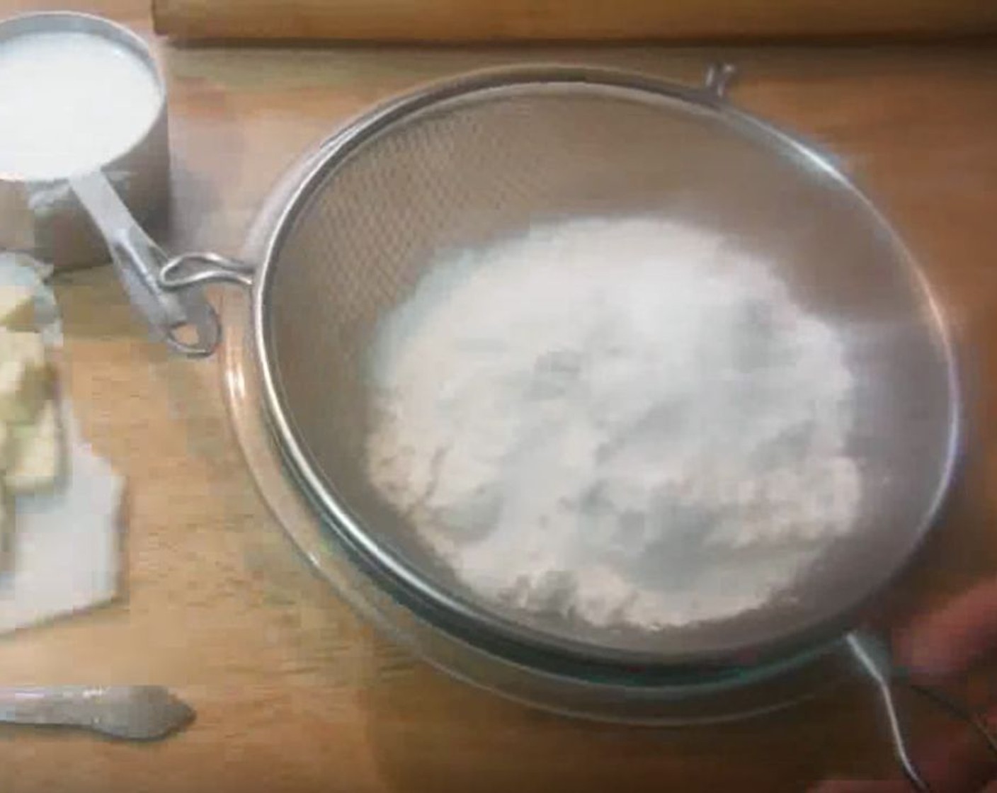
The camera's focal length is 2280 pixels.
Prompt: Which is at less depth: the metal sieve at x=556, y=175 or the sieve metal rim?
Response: The sieve metal rim.

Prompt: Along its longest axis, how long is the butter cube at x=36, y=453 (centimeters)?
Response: 3.0 cm.

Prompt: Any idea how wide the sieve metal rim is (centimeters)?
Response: 22.6 cm.

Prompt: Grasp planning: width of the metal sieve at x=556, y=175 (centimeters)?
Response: 19.3 cm.

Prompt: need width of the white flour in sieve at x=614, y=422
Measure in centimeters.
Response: 15.4 cm.

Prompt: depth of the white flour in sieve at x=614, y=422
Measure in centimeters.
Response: 71.0 cm.

